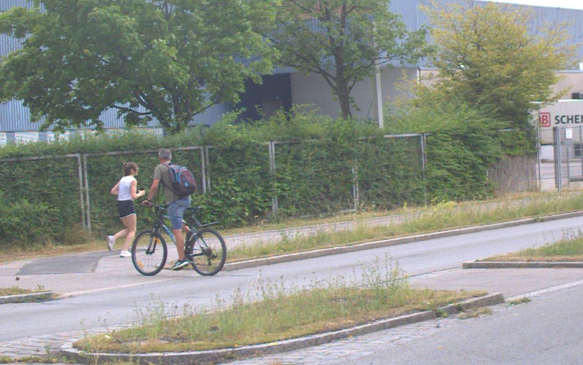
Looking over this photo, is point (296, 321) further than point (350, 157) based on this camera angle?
No

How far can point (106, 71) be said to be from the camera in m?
32.9

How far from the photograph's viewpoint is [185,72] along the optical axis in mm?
31848

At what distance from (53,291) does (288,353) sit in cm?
782

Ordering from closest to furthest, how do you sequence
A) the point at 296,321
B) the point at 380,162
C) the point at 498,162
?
the point at 296,321 → the point at 380,162 → the point at 498,162

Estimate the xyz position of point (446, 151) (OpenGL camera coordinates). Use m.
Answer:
(3.79, 0.75, -38.19)

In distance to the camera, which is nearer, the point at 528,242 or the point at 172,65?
the point at 528,242

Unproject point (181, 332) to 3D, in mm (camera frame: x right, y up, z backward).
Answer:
(-1013, -1364, -14366)

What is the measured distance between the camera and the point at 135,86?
1268 inches

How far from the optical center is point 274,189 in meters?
33.1

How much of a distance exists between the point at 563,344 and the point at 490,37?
30970 mm

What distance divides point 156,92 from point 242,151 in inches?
97.4

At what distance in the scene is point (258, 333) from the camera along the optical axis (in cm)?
1378

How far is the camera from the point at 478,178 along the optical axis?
3931 cm

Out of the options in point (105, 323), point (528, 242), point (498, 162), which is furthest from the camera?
point (498, 162)

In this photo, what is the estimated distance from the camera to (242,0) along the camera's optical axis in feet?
107

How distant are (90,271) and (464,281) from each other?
693 cm

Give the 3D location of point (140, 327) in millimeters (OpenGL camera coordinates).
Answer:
(-1521, -1453, -15842)

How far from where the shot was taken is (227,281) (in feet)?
68.4

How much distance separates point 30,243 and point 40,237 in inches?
9.7

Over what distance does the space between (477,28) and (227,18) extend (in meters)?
11.2

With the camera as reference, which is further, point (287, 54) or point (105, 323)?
point (287, 54)

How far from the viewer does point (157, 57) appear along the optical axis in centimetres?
3334
